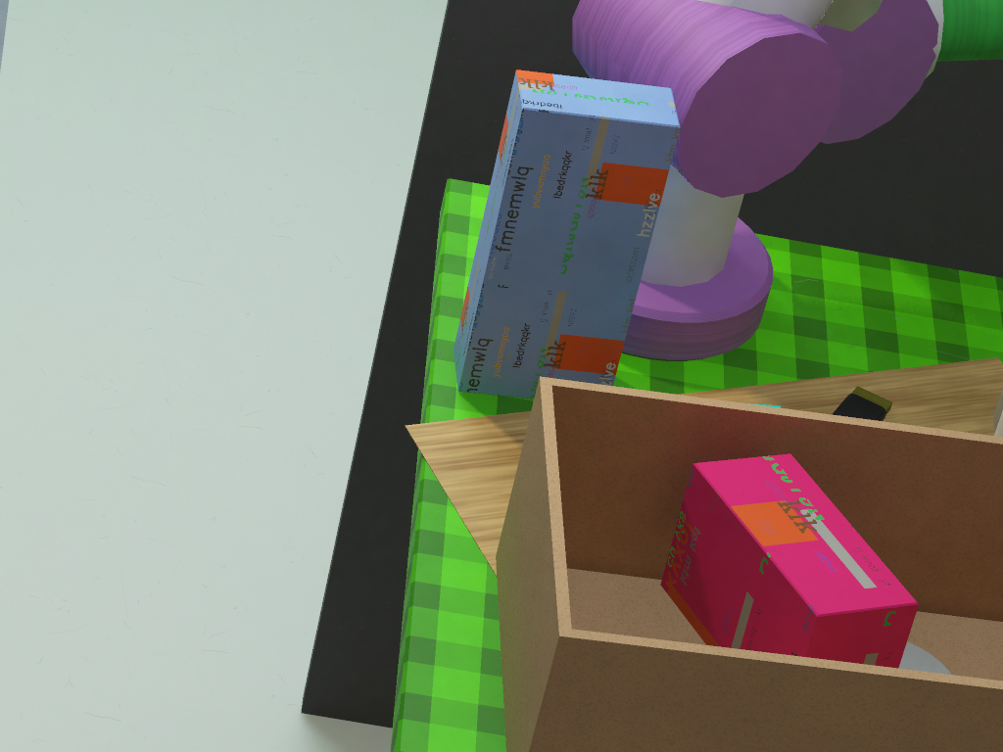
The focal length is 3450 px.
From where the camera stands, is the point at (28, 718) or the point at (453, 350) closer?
point at (453, 350)
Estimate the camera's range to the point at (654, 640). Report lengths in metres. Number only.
1.60
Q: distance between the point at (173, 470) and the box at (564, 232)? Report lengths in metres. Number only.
1.03
